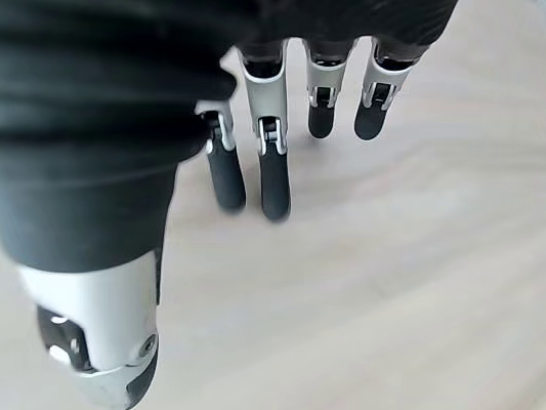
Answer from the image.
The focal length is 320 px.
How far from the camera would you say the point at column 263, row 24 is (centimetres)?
6.4 centimetres.

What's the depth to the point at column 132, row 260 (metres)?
0.061 metres.

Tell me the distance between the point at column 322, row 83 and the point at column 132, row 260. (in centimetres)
13.2 centimetres.

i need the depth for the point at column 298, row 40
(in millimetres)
230 millimetres.

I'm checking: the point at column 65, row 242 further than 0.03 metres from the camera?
Yes.

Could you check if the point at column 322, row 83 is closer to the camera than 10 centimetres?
No.

